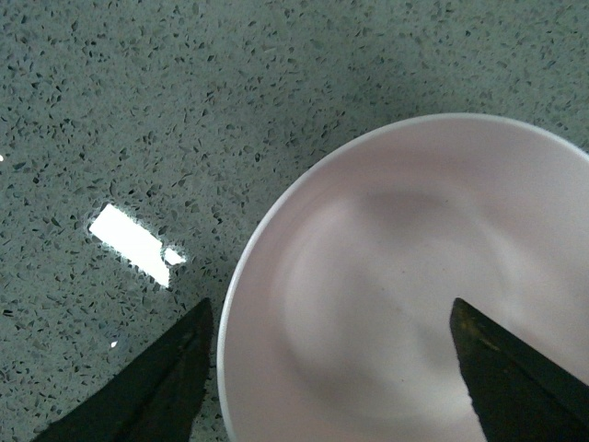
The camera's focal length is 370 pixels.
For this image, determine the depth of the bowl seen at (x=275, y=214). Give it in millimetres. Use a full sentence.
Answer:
The bowl seen at (x=275, y=214) appears at a camera distance of 85mm.
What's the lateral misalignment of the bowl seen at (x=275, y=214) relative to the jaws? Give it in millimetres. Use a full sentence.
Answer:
Laterally, the bowl seen at (x=275, y=214) lies away from the gripper tips by 12mm to the left.
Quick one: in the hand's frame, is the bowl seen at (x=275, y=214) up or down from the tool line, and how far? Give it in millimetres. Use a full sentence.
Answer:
Aligning the fingers with the bowl seen at (x=275, y=214), as seen in the wrist camera, takes a vertical move of 29mm up.
